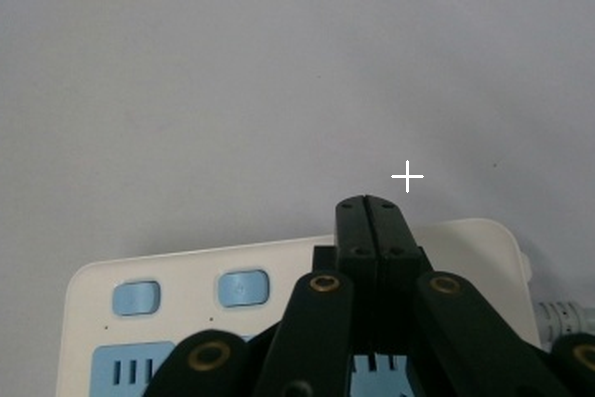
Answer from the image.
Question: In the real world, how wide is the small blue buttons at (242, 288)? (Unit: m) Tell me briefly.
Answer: Around 0.011 meters, I'd say.

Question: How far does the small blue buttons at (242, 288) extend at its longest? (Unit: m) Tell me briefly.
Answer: Best guess, 0.018 meters.

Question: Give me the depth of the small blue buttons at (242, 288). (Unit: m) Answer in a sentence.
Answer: The camera is 0.124 meters from the small blue buttons at (242, 288).

